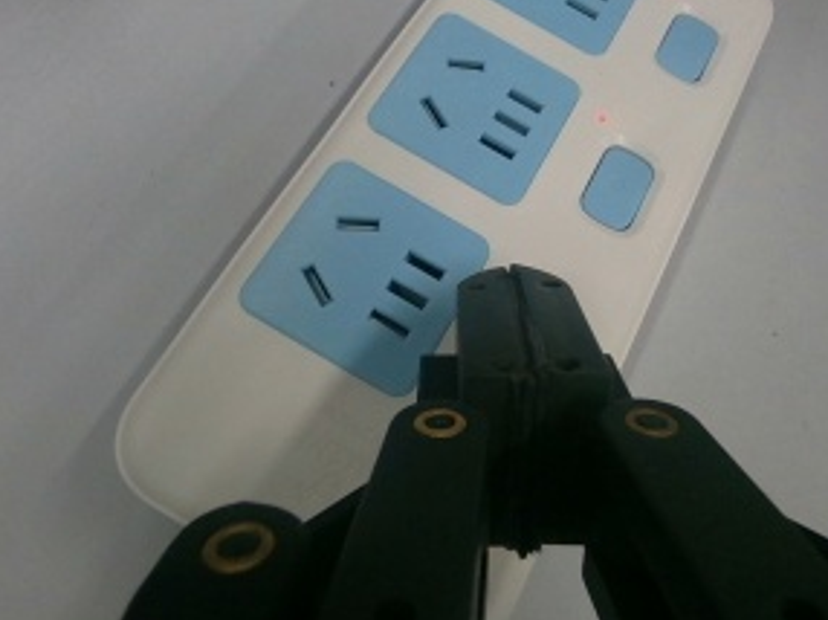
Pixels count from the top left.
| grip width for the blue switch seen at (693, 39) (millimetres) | 11 |
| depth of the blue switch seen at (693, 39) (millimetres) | 143 |
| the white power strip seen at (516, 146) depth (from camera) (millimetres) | 127 |
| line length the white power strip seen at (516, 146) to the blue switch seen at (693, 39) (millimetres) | 53 |
